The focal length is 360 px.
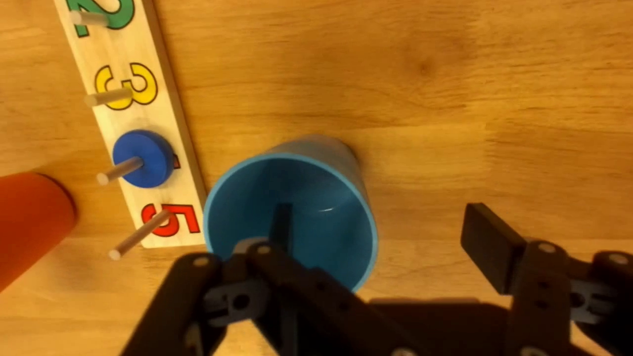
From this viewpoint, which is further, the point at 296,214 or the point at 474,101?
the point at 296,214

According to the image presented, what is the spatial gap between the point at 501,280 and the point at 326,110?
0.134 m

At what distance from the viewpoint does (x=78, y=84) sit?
0.789 ft

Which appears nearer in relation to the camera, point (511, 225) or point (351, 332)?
point (351, 332)

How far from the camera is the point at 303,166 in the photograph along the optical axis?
23.4 centimetres

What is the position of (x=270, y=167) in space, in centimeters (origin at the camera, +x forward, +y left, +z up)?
(22.9, 3.0, 0.8)

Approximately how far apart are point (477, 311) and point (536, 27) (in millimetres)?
166

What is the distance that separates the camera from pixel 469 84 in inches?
8.03

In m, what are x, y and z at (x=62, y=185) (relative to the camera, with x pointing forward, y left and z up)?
(0.270, 0.190, -0.004)

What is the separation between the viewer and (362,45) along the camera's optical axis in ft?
0.673

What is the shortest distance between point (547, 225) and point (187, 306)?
0.223m

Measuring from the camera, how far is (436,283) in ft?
0.830

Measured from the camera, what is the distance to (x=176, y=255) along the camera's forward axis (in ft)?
0.911

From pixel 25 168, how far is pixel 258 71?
19.7cm

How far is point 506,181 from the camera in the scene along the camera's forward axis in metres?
0.221

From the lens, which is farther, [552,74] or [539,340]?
[552,74]

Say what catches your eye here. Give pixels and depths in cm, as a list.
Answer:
- peg board (129, 119): 23.0 cm
- table (519, 123): 20.8 cm
- blue cup (324, 195): 23.9 cm

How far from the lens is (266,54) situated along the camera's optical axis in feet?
0.705
